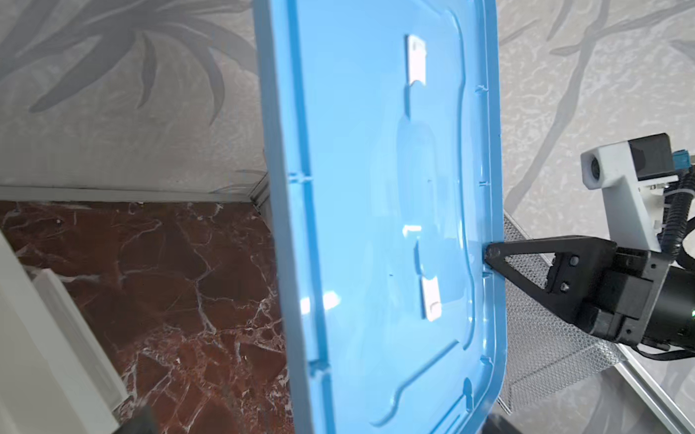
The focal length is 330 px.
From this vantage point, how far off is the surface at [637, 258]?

258 millimetres

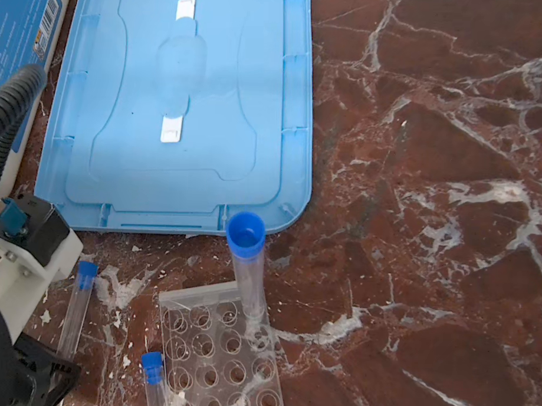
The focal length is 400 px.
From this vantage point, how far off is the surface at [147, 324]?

303 millimetres

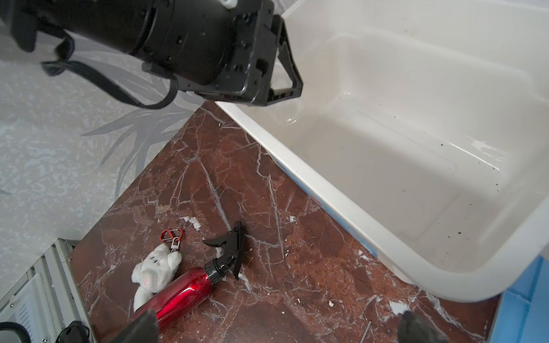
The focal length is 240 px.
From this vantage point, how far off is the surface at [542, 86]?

217 millimetres

